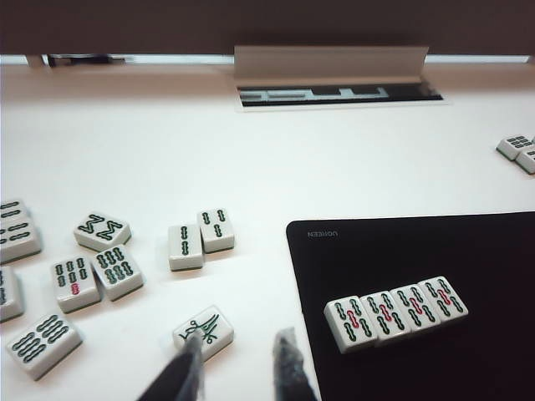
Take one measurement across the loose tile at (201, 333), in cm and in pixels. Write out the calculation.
True span ≈ 3.7 cm
Opposite edges: (191, 318), (215, 354)
Span in pixels = √((215 - 191)² + (354 - 318)²) = 43 px
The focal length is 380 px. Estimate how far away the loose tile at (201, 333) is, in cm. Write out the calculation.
Depth = focal length × true span / span in pixels = 380 × 3.7 / 43 = 32.7 cm
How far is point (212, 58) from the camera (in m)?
0.716
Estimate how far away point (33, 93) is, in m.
0.575
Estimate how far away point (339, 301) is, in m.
0.358
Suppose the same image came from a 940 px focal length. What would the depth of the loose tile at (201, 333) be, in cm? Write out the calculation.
Depth = focal length × true span / span in pixels = 940 × 3.7 / 43 = 80.9 cm
